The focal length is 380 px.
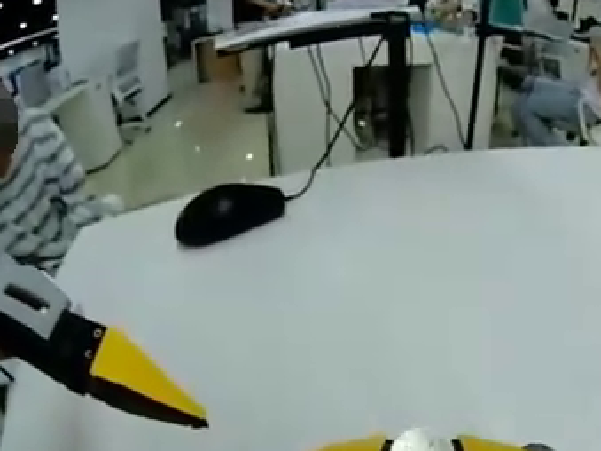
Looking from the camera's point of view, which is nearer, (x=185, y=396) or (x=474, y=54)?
(x=185, y=396)

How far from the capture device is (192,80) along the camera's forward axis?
5.142 m

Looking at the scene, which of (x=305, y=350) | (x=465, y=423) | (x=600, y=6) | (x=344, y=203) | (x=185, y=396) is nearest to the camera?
(x=185, y=396)

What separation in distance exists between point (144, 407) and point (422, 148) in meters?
2.037

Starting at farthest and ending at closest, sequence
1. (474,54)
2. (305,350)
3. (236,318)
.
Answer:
(474,54), (236,318), (305,350)

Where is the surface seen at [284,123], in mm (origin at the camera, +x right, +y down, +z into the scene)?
(-108, -554, 2009)

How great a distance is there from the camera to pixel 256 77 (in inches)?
136.49

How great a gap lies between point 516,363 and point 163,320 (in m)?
0.253

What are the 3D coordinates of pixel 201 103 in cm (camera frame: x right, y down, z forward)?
(-121.7, -139.5, 410.6)

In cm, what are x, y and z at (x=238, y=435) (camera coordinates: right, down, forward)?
(-4.2, 11.3, 18.4)

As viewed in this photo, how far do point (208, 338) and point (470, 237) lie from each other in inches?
8.93

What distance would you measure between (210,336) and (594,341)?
0.874 ft

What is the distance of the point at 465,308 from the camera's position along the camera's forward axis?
0.232m

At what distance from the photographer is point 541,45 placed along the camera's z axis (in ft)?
7.253

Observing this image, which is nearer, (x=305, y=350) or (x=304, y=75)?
(x=305, y=350)

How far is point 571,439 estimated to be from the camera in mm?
135

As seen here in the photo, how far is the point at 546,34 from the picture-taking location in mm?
1241

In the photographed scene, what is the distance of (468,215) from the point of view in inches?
12.72

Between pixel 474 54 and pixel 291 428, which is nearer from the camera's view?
pixel 291 428

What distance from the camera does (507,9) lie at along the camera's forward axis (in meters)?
1.274

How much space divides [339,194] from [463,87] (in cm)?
170.8

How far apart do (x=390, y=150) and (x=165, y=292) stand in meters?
0.583

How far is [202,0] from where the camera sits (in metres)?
4.537
